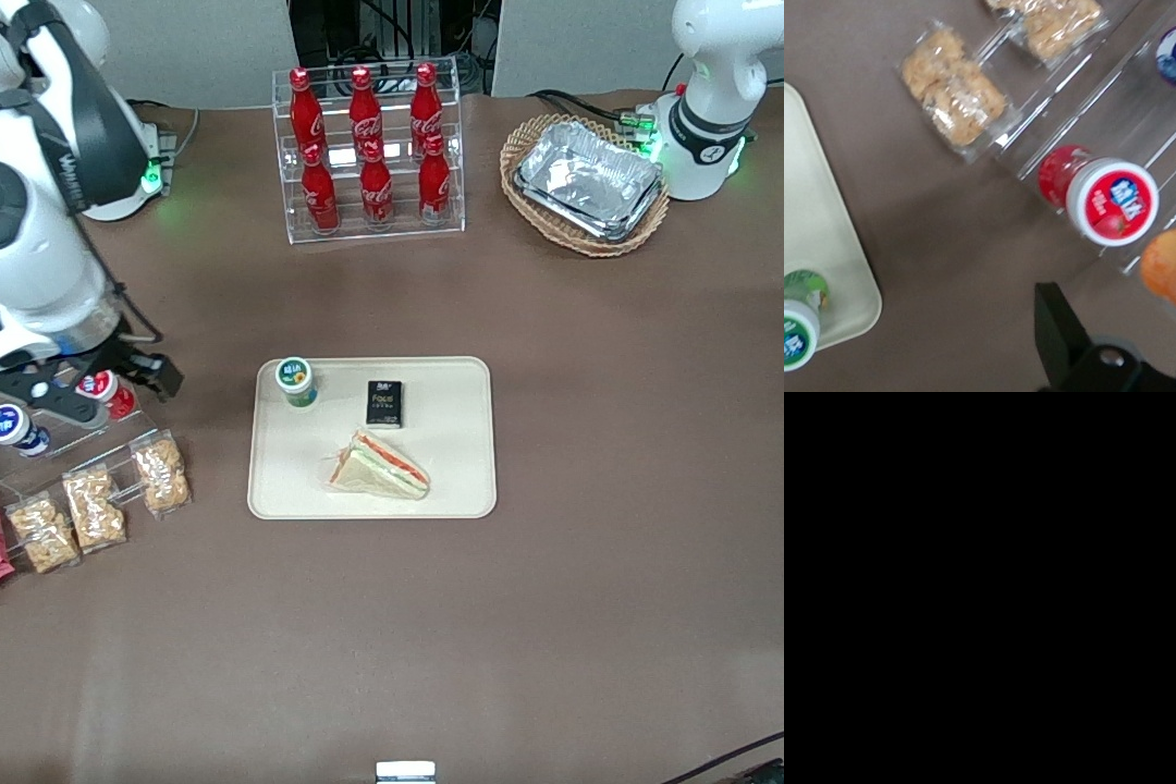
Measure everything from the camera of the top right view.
Prompt: Does the red-lidded bottle at <1098, 194> lie on the left-hand or right-hand side of the gripper?
Response: Right, judging by the image.

Prompt: How far ahead of the fingertips, in the direction they point, is the red-lidded bottle at <1098, 194>?
Response: 12.8 centimeters along the approach axis.

